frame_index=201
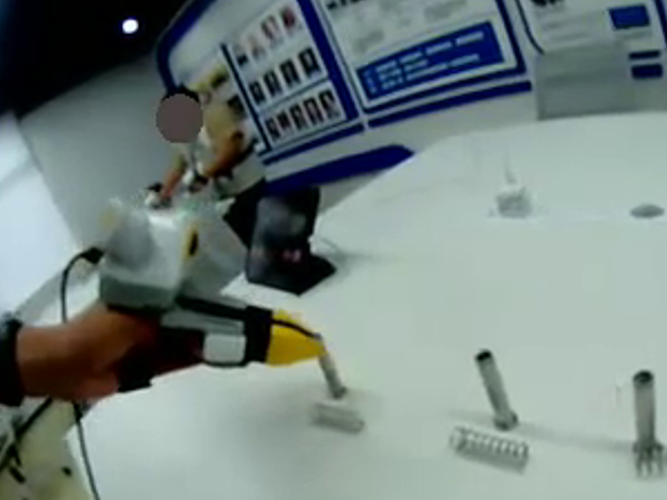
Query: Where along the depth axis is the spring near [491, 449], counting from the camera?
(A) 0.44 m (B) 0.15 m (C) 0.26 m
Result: (C) 0.26 m
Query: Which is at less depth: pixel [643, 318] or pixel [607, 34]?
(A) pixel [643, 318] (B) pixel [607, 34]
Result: (A) pixel [643, 318]
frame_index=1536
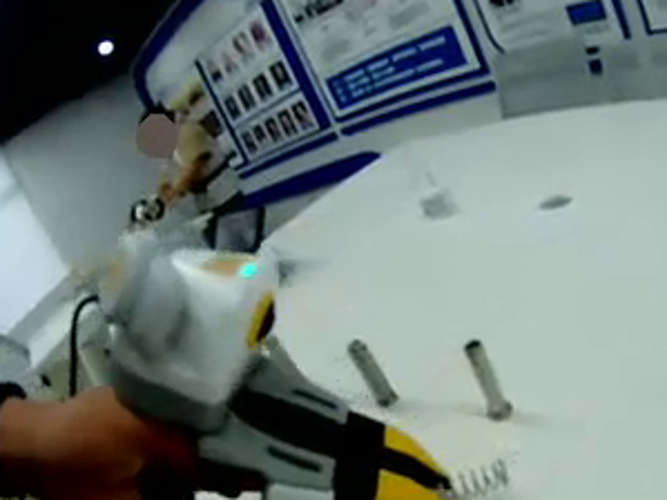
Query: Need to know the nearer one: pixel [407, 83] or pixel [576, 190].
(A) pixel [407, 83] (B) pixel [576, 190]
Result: (B) pixel [576, 190]
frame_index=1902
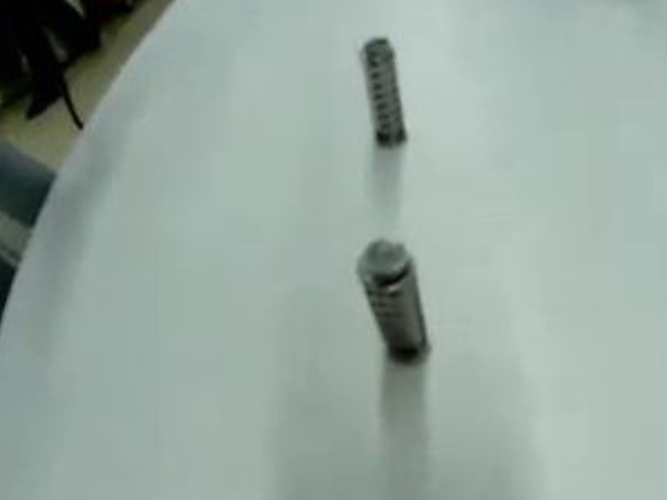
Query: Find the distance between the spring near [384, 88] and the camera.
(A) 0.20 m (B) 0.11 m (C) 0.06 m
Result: (A) 0.20 m
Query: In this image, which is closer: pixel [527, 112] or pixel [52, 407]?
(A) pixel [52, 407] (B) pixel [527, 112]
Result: (A) pixel [52, 407]
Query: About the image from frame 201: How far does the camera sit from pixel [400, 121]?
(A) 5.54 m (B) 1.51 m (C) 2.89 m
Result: (C) 2.89 m
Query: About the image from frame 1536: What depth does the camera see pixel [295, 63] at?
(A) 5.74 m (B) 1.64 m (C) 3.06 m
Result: (C) 3.06 m
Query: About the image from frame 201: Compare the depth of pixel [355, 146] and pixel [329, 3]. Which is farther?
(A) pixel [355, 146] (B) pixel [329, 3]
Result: (A) pixel [355, 146]
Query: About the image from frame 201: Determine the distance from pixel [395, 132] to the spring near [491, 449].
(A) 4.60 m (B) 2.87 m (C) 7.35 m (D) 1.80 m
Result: (B) 2.87 m
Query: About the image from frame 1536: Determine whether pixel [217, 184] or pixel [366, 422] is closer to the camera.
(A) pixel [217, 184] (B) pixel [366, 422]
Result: (B) pixel [366, 422]
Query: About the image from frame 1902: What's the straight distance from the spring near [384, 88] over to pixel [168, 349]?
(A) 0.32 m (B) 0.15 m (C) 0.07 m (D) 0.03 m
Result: (B) 0.15 m
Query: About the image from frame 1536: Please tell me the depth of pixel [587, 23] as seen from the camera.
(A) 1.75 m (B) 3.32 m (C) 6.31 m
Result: (A) 1.75 m
